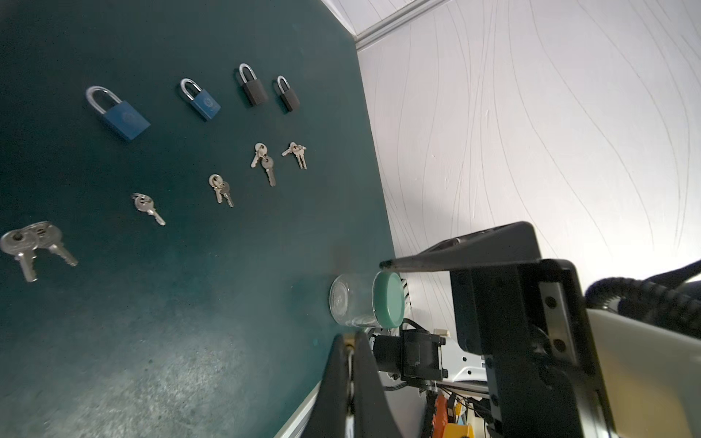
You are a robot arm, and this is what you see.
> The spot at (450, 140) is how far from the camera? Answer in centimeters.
70
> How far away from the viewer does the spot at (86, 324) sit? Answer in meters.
0.18
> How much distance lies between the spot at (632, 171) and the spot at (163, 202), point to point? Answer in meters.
0.85
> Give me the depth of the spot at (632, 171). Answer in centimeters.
53
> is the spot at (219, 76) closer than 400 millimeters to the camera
Yes.
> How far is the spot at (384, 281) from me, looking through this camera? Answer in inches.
15
